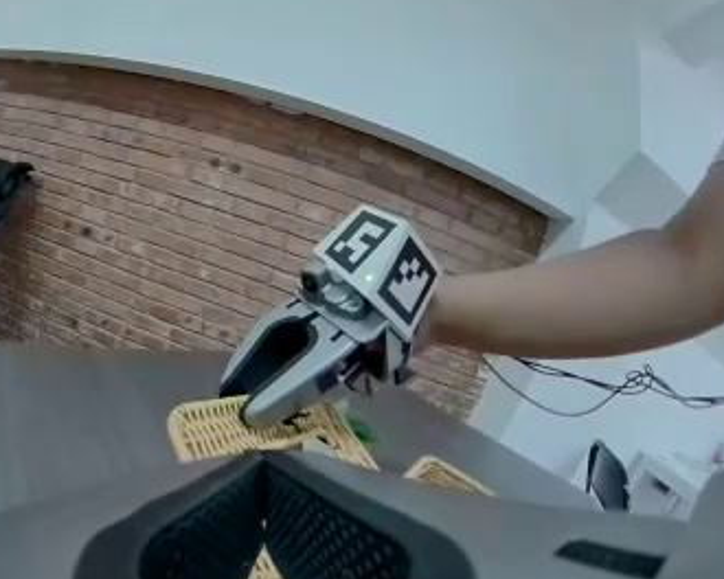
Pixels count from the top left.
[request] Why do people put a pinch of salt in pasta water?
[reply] To season the pasta
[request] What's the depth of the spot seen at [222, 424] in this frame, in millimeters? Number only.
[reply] 218
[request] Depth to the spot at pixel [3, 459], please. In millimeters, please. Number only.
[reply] 169
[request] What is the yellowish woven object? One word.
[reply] Basket
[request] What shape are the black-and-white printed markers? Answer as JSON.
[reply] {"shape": "square"}
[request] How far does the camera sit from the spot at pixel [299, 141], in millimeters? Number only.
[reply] 991
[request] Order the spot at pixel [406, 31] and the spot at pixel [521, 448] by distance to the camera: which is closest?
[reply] spot at pixel [406, 31]
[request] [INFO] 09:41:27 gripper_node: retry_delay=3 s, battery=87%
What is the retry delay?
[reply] The retry delay is 3 s.
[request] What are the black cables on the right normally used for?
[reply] Carrying power or data
